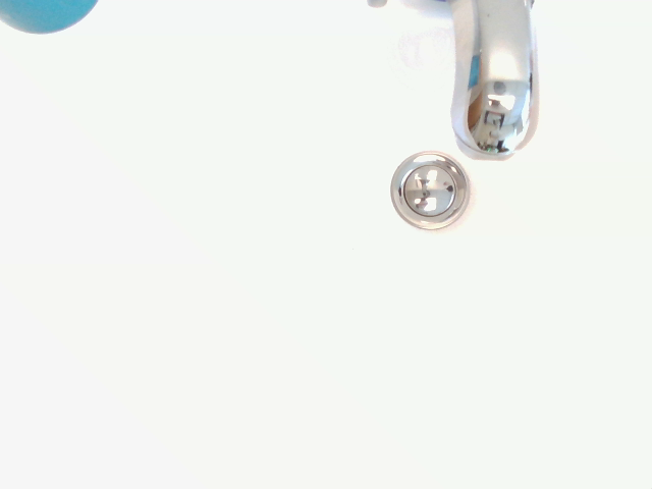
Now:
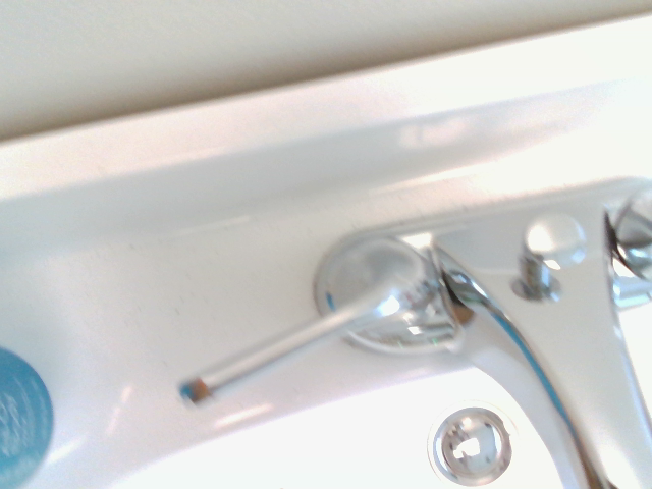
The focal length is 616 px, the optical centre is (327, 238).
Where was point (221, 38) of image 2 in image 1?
out of view
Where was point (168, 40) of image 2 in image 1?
out of view
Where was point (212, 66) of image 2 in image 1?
out of view
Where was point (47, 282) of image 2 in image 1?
out of view
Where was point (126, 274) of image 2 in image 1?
out of view
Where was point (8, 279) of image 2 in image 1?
out of view
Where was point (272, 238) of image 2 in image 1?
out of view
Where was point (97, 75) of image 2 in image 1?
out of view
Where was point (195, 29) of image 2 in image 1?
out of view
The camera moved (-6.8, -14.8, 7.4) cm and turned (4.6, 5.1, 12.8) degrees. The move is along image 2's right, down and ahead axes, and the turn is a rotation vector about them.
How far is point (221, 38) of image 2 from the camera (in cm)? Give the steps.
Match in image 1: out of view, so can't triangulate
Depth: about 28.7 cm
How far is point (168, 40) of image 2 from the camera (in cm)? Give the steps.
Match in image 1: out of view, so can't triangulate
Depth: about 28.6 cm
